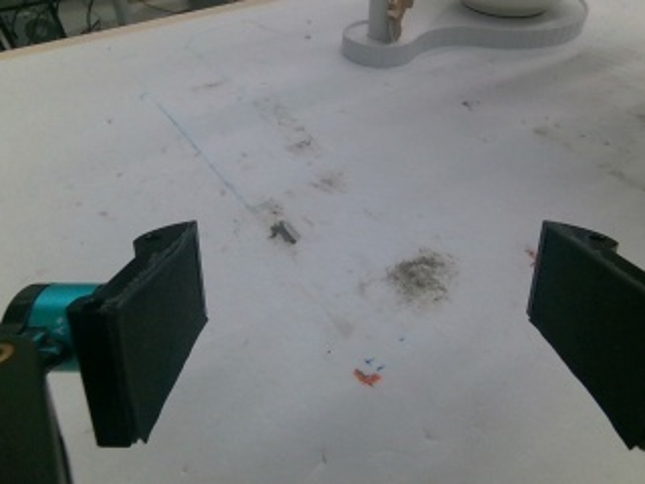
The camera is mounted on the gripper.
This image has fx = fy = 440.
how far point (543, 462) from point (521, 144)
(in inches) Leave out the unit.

7.3

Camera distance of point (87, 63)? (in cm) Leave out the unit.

33.4

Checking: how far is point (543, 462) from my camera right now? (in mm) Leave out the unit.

137

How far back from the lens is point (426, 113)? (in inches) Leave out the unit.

11.2

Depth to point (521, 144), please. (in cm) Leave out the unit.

26.1

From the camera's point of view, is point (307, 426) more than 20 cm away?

No

